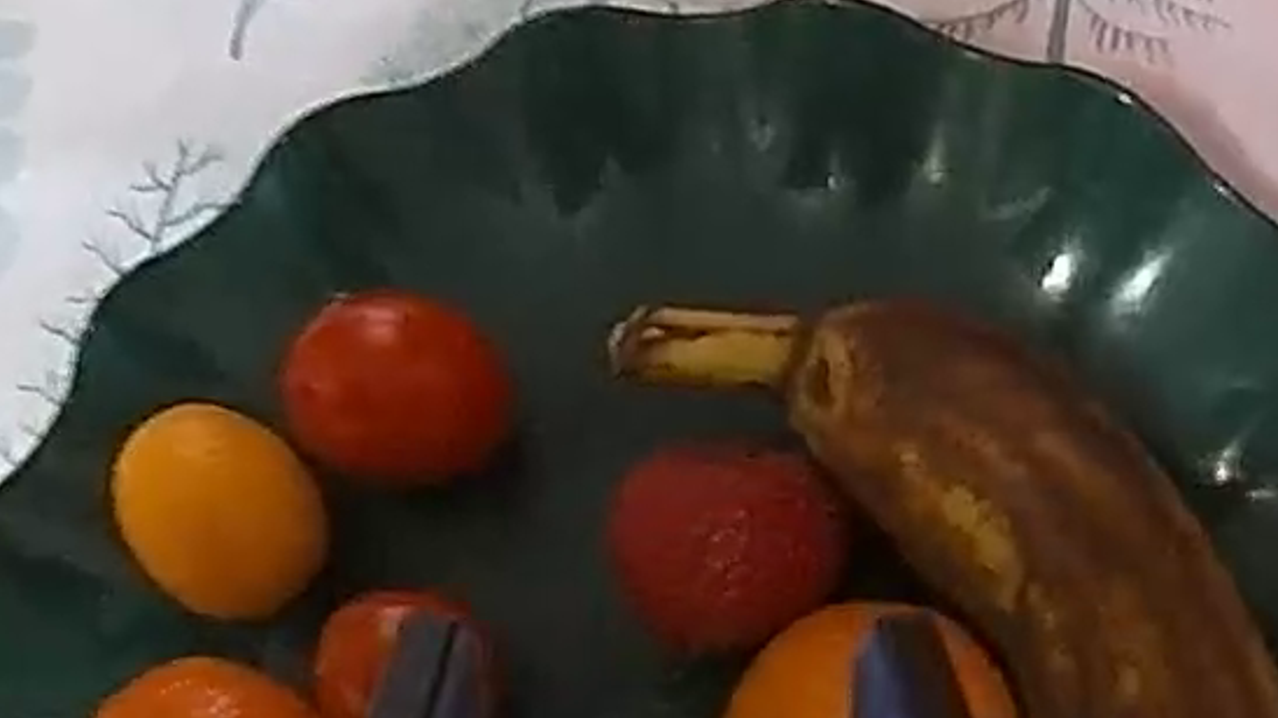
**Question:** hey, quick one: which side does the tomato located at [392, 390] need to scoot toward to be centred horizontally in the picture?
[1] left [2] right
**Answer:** [2]

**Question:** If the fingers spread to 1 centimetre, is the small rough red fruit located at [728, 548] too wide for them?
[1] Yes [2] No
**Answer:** [1]

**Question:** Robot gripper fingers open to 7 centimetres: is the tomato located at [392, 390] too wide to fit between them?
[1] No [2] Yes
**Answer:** [1]

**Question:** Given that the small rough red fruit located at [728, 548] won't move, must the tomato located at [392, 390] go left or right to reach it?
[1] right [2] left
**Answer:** [1]

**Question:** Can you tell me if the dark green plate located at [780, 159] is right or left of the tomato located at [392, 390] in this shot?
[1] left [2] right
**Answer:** [2]

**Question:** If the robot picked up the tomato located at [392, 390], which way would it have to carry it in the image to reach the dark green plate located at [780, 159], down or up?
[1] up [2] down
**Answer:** [1]

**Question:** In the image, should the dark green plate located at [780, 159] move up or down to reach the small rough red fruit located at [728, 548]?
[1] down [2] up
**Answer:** [1]

